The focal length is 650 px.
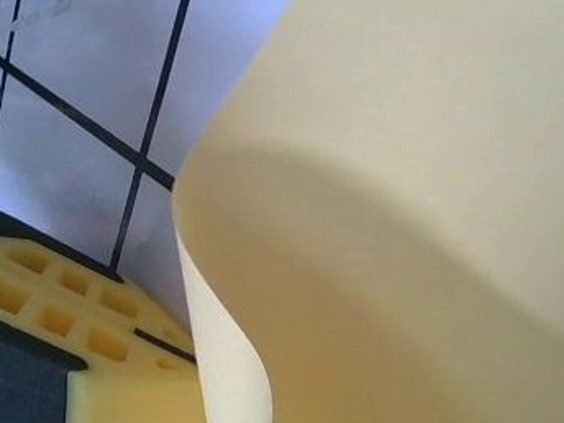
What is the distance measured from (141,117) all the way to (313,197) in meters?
0.069

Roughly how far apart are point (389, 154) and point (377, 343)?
35 mm

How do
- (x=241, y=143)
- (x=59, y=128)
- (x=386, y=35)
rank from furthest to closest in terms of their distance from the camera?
1. (x=59, y=128)
2. (x=241, y=143)
3. (x=386, y=35)

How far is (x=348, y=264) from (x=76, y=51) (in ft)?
0.418

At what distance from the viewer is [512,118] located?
107mm

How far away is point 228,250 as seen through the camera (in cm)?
15.0

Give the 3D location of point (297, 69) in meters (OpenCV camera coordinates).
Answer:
(0.003, -0.030, 0.141)

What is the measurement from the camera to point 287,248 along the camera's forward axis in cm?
13.8

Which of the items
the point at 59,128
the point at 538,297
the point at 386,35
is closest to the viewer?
the point at 538,297

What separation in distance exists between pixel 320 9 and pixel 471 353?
0.246ft

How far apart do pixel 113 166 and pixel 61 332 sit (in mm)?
65

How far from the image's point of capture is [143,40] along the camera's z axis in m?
0.182

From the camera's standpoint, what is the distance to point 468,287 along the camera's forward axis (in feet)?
0.362

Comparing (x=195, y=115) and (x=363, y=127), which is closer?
(x=363, y=127)

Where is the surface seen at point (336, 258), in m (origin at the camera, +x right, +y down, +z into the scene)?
(0.011, 0.009, 0.129)

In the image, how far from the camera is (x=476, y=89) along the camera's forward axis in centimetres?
11.2

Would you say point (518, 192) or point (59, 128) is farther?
point (59, 128)

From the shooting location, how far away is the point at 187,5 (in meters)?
0.168

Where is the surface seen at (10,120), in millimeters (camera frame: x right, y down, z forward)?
(-101, -34, 241)

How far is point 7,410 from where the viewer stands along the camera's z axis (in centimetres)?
12.2

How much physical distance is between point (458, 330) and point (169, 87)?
0.101 metres

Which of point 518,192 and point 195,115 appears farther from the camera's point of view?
point 195,115

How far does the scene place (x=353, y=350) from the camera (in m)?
0.125
